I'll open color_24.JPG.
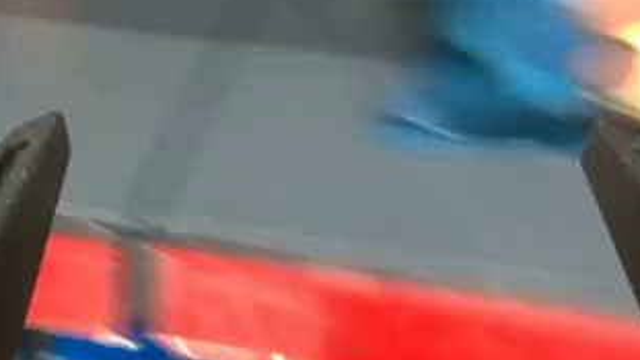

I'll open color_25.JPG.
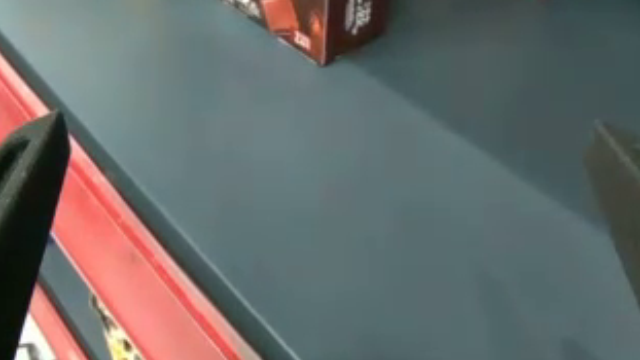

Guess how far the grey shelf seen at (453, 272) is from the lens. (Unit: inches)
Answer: 10.4 inches
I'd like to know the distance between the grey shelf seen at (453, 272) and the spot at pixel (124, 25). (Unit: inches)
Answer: 9.0 inches
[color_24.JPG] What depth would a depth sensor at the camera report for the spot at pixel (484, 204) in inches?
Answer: 10.6 inches
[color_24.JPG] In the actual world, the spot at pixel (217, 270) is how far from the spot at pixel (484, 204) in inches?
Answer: 4.2 inches
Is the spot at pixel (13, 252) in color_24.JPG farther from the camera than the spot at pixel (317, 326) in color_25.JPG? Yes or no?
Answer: no
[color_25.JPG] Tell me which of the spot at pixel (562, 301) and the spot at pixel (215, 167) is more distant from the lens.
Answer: the spot at pixel (215, 167)
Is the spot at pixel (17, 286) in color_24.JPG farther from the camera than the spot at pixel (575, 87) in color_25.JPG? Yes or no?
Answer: no
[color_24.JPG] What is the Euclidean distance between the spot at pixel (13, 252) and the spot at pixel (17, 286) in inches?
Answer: 0.2 inches
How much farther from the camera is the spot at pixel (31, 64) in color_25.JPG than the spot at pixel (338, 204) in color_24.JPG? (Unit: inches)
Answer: 2.9 inches
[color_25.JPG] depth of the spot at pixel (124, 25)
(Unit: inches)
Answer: 14.7 inches
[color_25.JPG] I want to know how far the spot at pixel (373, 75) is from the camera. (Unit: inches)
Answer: 13.6 inches
